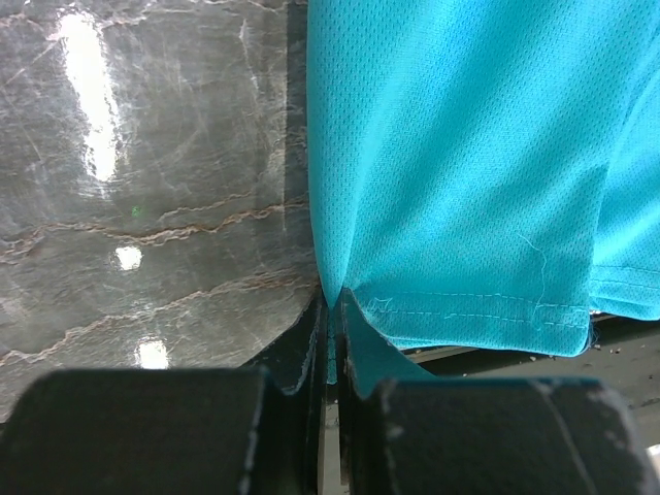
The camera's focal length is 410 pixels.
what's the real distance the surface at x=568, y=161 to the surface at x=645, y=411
23.3 cm

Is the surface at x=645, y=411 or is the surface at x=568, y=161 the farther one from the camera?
the surface at x=645, y=411

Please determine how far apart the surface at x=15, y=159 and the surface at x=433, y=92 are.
11.7 cm

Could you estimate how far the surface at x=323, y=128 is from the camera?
11.5 cm

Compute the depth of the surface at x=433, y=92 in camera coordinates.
12.3 cm

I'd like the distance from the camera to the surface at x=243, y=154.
12.0 cm

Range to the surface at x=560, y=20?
11.9 cm

